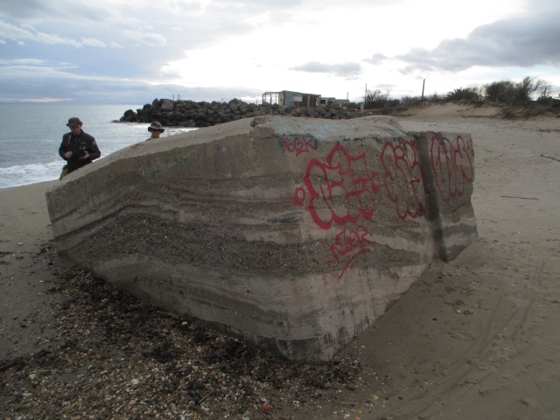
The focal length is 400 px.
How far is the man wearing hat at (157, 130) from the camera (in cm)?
551.2
